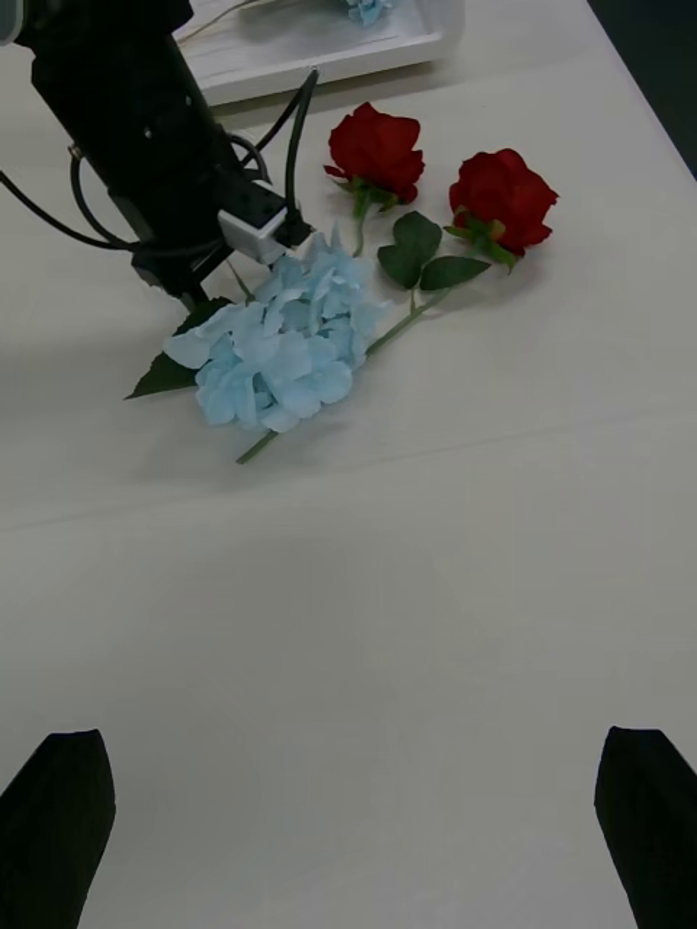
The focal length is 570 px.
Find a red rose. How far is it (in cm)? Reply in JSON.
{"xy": [504, 189], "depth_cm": 44.5}
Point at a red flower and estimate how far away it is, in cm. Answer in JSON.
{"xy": [371, 147], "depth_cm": 49.9}
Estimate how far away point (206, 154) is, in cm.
35.6
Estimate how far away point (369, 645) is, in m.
0.38
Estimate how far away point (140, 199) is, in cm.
36.3
